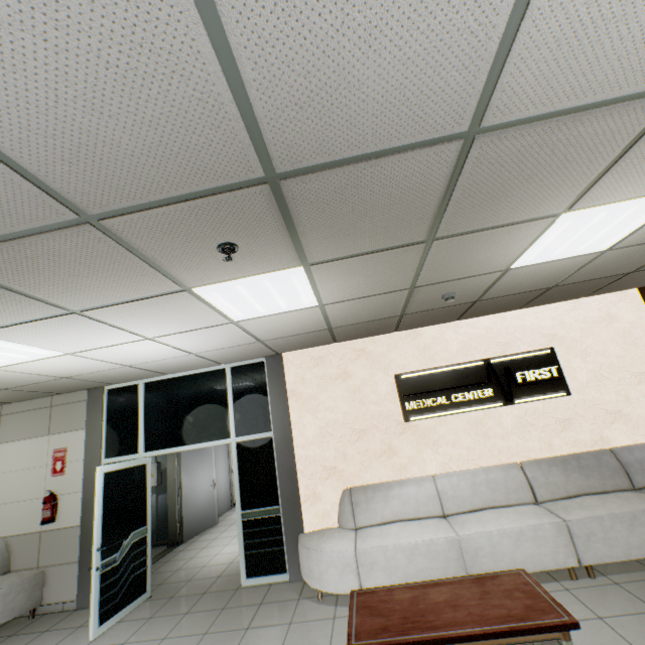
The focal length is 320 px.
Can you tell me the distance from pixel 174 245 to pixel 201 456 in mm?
7657

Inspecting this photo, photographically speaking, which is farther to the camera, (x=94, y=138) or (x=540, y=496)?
(x=540, y=496)

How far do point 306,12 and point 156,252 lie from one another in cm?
159

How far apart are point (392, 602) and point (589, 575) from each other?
98.0 inches

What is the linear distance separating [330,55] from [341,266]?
1656mm

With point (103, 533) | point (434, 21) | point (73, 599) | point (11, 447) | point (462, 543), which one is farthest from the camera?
point (11, 447)

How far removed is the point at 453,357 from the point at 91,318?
479 cm

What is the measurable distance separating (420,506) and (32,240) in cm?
493

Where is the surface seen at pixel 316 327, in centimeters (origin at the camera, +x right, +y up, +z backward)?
(-7, -6, -433)

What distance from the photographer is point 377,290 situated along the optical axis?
339cm

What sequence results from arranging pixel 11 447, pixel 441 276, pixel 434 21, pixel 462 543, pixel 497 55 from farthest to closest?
1. pixel 11 447
2. pixel 462 543
3. pixel 441 276
4. pixel 497 55
5. pixel 434 21

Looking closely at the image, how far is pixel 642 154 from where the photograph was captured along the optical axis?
1.93 meters

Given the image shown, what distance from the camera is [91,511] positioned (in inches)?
205

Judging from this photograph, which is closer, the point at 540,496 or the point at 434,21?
the point at 434,21

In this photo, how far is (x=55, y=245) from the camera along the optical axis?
1.87 metres

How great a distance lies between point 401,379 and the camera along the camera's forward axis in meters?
5.12

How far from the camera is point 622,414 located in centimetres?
466

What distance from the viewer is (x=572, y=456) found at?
447 centimetres

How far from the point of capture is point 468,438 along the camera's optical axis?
4820 mm

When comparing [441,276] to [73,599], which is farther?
[73,599]

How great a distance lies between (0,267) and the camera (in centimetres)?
199

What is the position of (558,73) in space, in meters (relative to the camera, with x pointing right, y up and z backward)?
(0.98, 1.03, -1.33)

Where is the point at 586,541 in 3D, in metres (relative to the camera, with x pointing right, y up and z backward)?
(2.92, -2.43, -3.57)
